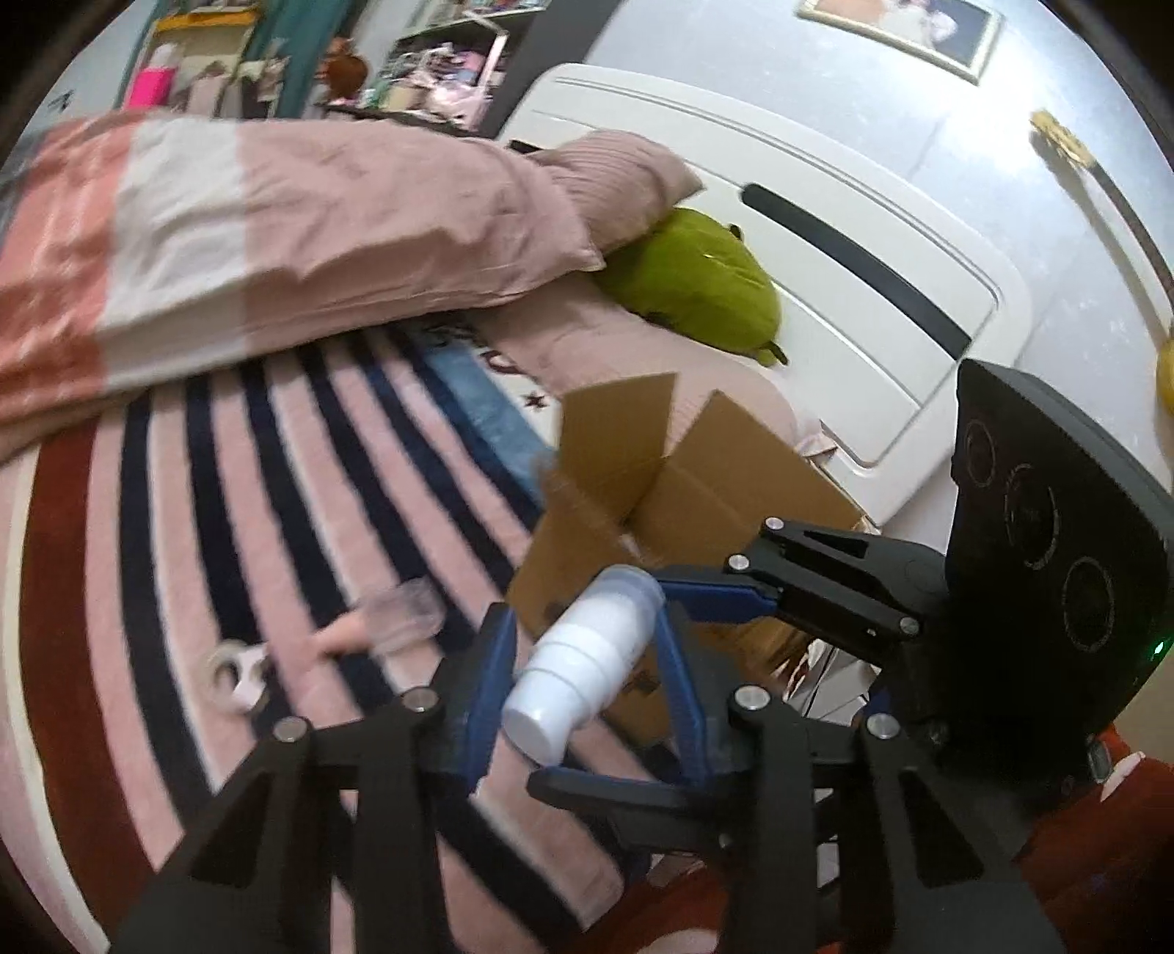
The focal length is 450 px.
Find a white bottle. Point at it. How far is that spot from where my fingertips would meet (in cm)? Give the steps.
Where the fingertips would meet: at (584, 613), depth: about 13.1 cm
White bottle: at (577, 671), depth: about 10.1 cm
Ahead = object depth - fingertip depth = 10.1 - 13.1 = -3.0 cm
Right of the fingertips: about -0.2 cm
Down from the fingertips: about 0.6 cm
Distance = sqrt(ahead^2 + right^2 + down^2) = sqrt((-3.0)^2 + (-0.2)^2 + 0.6^2) = 3.1 cm
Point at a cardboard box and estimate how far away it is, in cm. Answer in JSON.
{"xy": [621, 501], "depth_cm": 36.4}
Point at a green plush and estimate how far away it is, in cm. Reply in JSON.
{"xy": [690, 276], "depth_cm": 64.3}
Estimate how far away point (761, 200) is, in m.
0.707
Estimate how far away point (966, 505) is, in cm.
9.4
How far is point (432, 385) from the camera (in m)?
0.490
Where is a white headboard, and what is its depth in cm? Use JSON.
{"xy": [890, 289], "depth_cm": 59.8}
